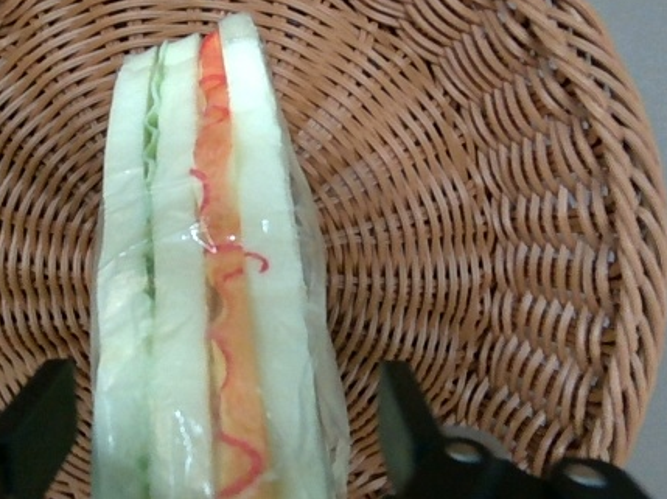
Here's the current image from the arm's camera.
Cutting the print down the middle and keeping only the left piece, would you still have most of the basket at column 474, row 115?
(A) yes
(B) no
Answer: (B) no
Which half of the photo, right or left, would you crop off to get rid of the sandwich at column 213, row 302?
(A) left
(B) right
Answer: (A) left
